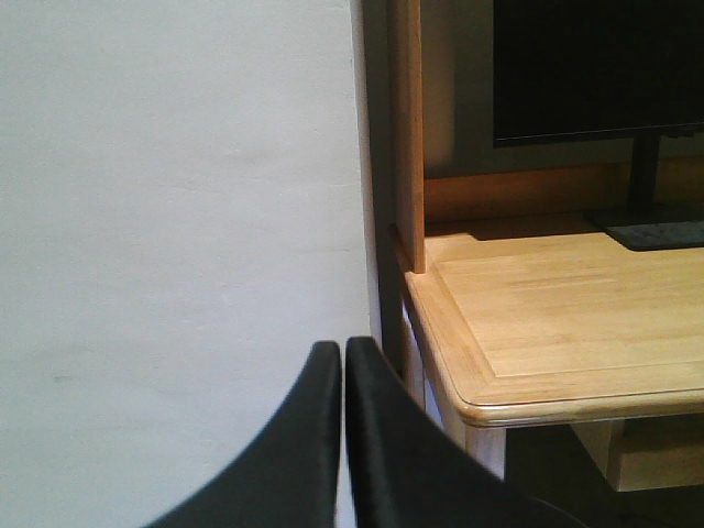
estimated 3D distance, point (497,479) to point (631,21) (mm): 810
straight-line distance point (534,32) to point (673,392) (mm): 473
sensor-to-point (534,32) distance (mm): 719
